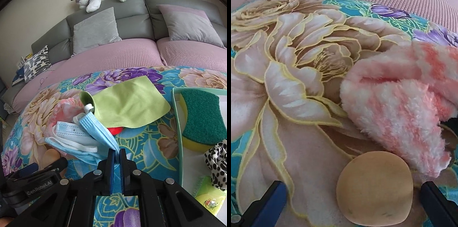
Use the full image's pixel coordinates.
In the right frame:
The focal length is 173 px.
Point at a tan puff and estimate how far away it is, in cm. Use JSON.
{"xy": [374, 189], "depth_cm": 9.7}
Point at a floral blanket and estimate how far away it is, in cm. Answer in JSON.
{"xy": [247, 111], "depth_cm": 13.1}
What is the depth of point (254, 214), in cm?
7.1
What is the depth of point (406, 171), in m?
0.104
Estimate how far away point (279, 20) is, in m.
0.192
